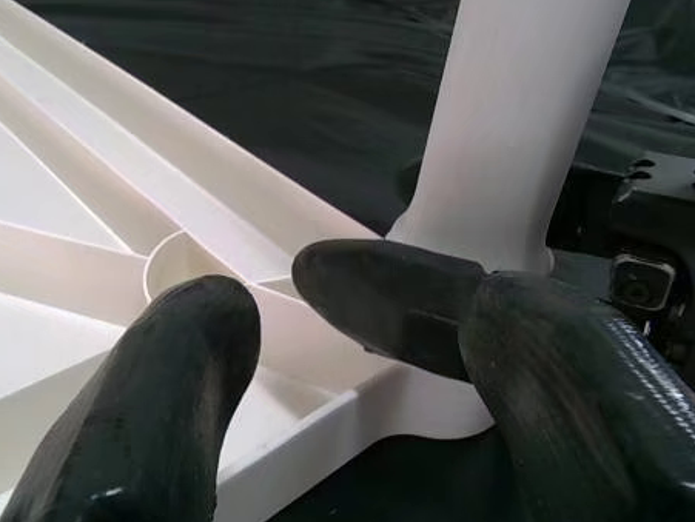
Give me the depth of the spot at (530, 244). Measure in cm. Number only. 14.6
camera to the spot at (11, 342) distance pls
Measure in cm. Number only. 17.5
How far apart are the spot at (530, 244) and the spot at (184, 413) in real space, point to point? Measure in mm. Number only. 102
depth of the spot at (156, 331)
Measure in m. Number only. 0.077
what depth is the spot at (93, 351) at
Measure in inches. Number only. 6.8
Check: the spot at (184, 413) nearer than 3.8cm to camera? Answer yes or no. no
